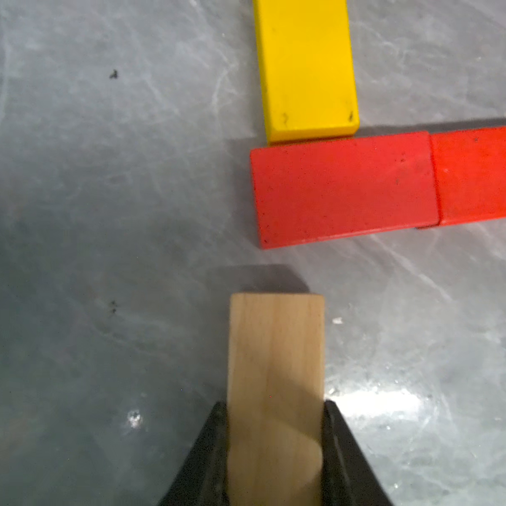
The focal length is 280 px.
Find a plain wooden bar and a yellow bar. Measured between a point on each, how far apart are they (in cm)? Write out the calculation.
Plain wooden bar: at (276, 350), depth ≈ 8.3 cm
Yellow bar: at (306, 65), depth ≈ 9.1 cm
Gap across the image ≈ 8.4 cm
Depth gap = 9.1 - 8.3 = 0.8 cm
Total distance = sqrt(gap across the image^2 + depth gap^2) = sqrt(8.4^2 + 0.8^2) = 8.4 cm
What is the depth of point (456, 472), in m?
0.109
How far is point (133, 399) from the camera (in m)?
0.096
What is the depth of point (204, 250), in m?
0.100
